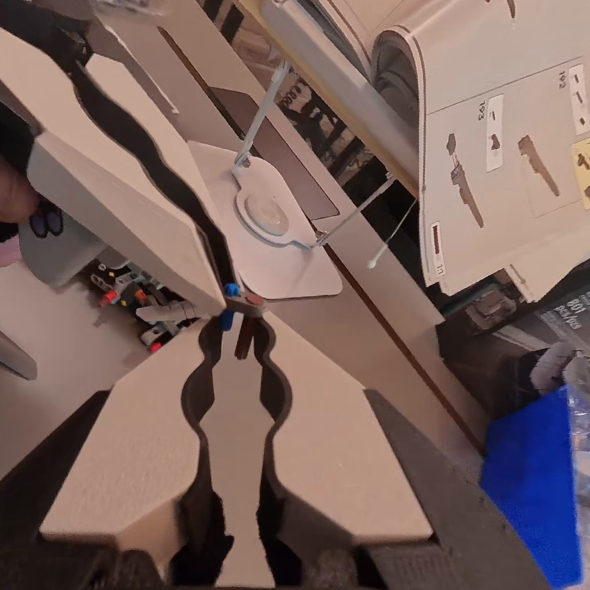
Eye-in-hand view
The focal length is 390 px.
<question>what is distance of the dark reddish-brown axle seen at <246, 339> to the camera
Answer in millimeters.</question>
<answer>138 millimeters</answer>
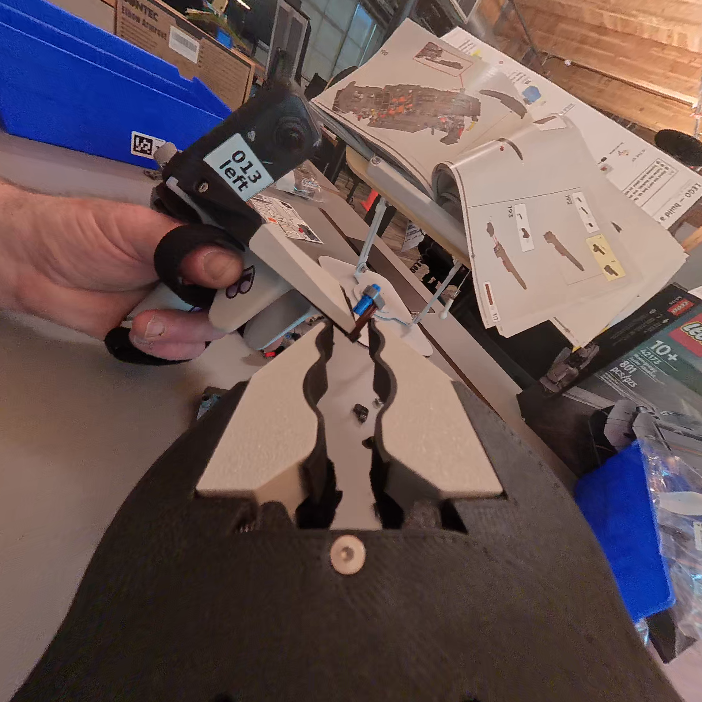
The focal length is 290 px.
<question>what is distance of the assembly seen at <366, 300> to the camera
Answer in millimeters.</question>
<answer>138 millimeters</answer>
